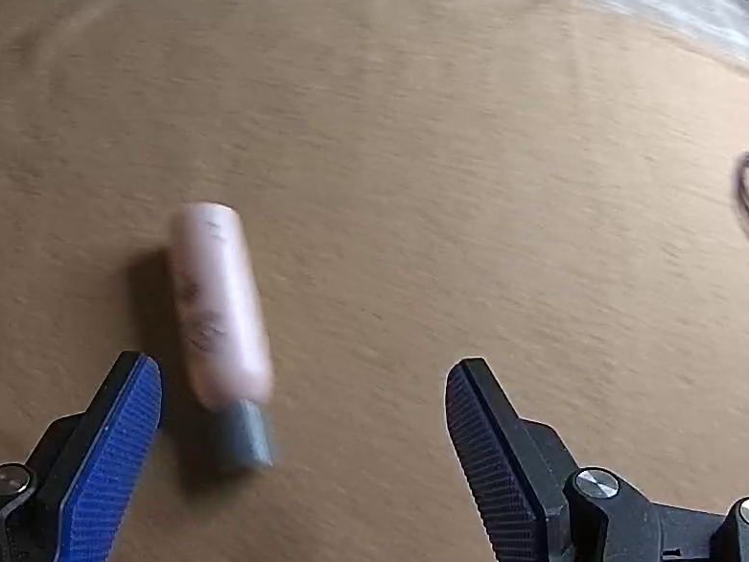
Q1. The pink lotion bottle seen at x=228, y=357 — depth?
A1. approximately 14.1 centimeters

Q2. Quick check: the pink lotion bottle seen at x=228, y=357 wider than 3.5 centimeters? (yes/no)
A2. no

